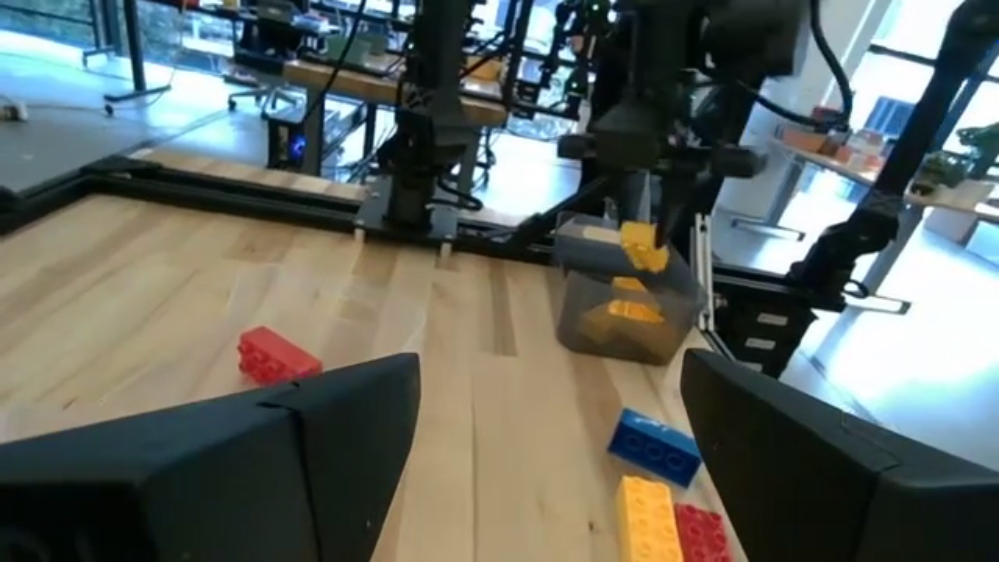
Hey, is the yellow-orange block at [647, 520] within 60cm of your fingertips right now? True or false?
True.
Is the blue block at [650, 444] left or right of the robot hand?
Right, as far as I can tell.
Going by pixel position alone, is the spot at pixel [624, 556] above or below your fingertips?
In the picture, the spot at pixel [624, 556] is below the fingertips.
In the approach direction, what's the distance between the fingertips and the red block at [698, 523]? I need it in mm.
Around 154mm to go.
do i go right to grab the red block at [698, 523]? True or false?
True.
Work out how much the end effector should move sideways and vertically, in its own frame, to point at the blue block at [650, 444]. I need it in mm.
It's 97mm right and 183mm down in the gripper's frame.
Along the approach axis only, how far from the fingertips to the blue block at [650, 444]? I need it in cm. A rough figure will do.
Approx. 22cm.
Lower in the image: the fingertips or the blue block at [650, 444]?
The blue block at [650, 444] is lower in the image.
